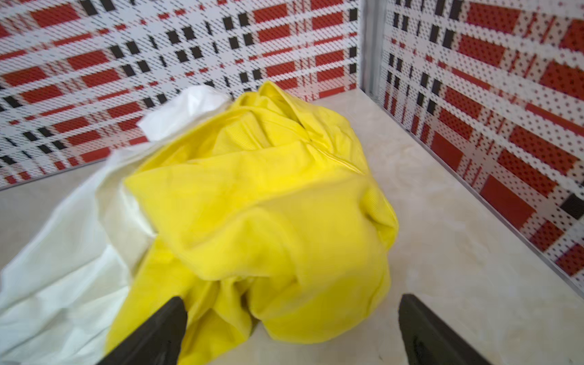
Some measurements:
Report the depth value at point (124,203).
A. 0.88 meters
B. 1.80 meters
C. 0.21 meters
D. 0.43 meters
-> C
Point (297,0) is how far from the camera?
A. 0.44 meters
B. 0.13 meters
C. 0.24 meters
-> A
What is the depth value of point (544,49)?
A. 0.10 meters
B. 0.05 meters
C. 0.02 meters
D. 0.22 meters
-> D
